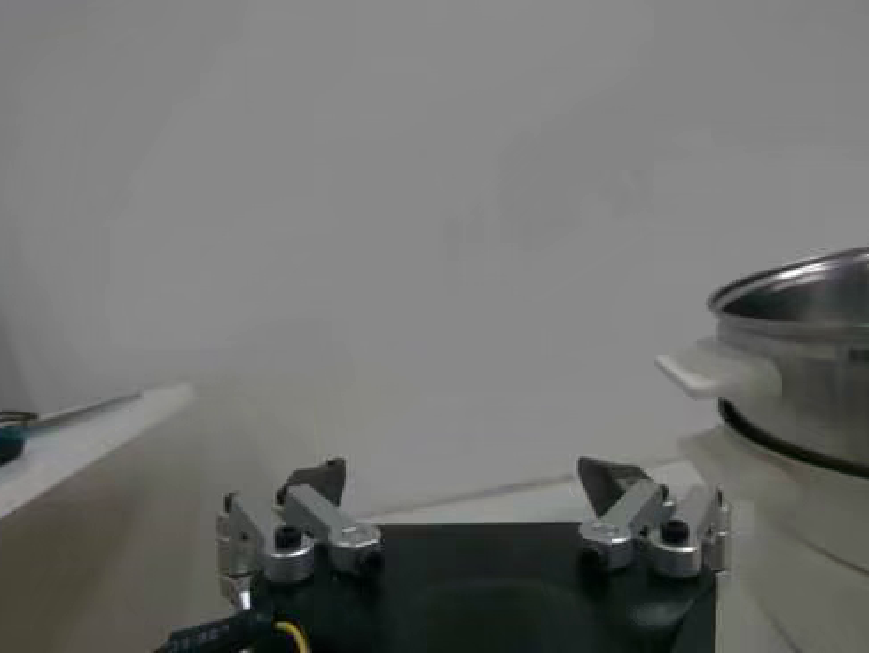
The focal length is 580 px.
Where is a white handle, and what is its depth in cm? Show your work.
Location: (717, 369)
Opposite edges: (658, 366), (777, 372)
Span in the image = sqrt((777 - 658)**2 + (372 - 366)**2) = 119 px
Physical span ~ 6.9 cm
Depth = focal length * physical span / span in the image = 580 * 6.9 / 119 = 33.6 cm
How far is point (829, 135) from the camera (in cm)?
59.8
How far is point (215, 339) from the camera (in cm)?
68.6
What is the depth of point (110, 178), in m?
0.668
